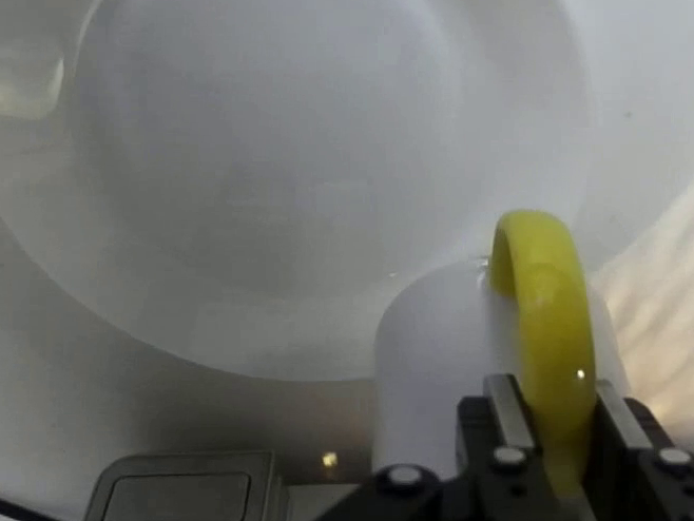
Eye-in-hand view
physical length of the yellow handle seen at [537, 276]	6.1cm
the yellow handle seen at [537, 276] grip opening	1.6cm
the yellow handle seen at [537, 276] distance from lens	15.8cm
